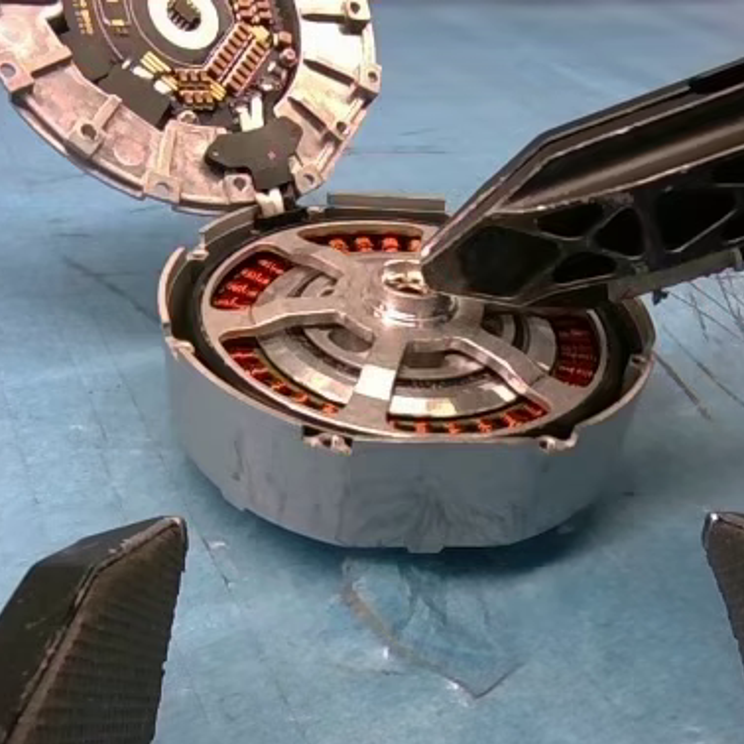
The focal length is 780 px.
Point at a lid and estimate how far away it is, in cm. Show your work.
Location: (209, 107)
Edge pixels: (16, 106), (367, 106)
Size in the image = 367 - 16 = 351 px
Physical size ≈ 7.8 cm
Distance from the camera = focal length * physical size / size in the image = 780 * 7.8 / 351 = 17.3 cm
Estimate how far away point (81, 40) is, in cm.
16.1
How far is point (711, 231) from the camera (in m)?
0.125
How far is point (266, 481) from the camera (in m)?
0.131
